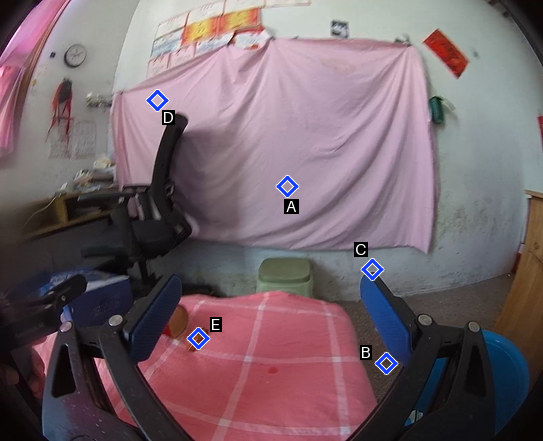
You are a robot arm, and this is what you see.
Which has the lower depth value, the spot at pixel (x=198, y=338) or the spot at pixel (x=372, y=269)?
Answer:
The spot at pixel (x=198, y=338) is in front.
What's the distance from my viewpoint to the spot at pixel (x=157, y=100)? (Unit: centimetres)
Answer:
The spot at pixel (x=157, y=100) sits about 101.2 centimeters away.
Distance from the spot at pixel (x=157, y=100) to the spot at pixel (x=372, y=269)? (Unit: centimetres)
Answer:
Roughly 161.9 centimeters.
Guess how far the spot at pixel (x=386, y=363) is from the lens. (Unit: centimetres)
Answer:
59.7 centimeters, roughly.
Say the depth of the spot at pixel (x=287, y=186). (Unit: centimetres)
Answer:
It's about 98.8 centimeters away.
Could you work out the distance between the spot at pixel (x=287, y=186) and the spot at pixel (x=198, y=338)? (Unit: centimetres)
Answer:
I get 83.4 centimeters.
